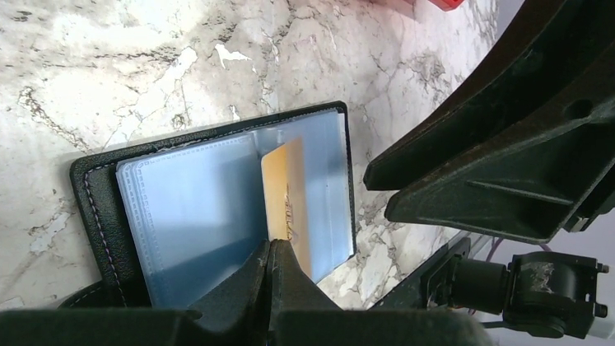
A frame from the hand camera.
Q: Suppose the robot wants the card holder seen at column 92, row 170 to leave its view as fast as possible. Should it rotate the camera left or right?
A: right
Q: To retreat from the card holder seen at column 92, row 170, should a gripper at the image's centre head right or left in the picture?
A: right
